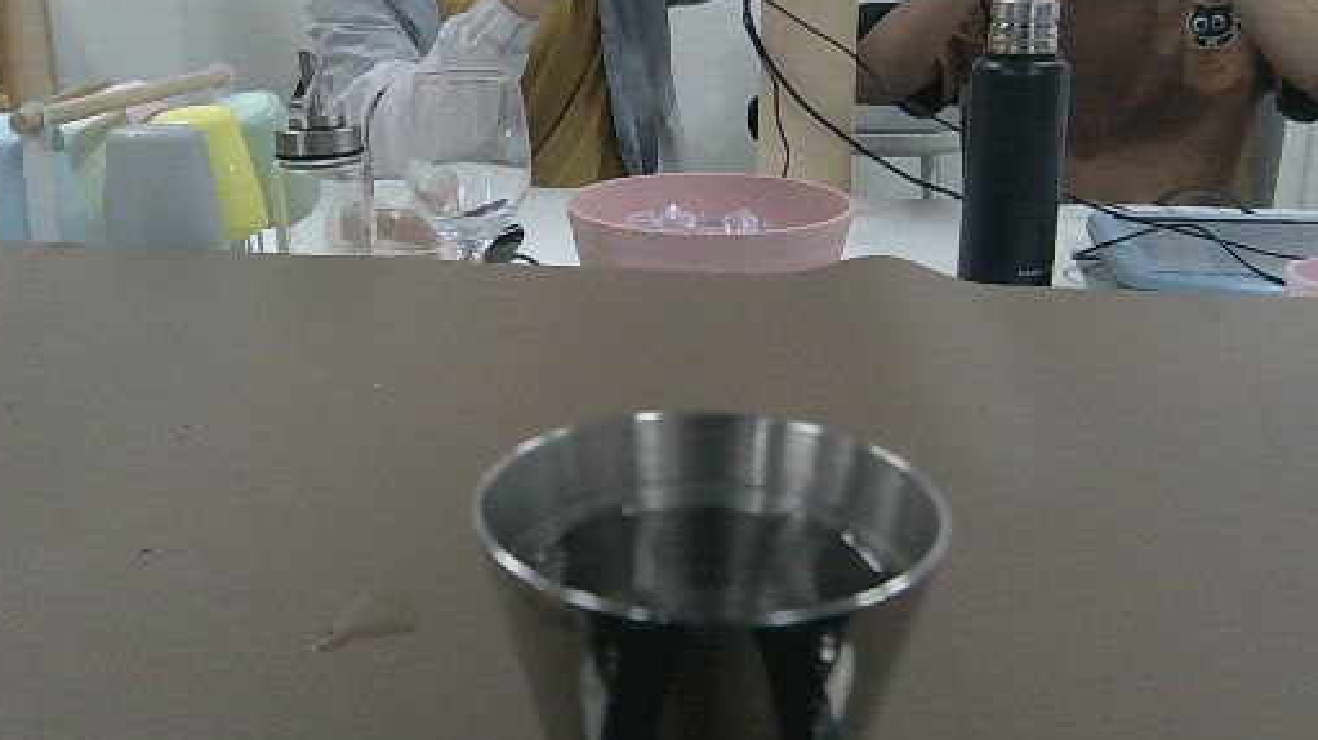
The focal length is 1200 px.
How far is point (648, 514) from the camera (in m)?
0.14
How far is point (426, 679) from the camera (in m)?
0.28
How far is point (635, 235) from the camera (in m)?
0.74
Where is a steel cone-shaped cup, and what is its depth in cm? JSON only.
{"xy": [710, 576], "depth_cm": 13.8}
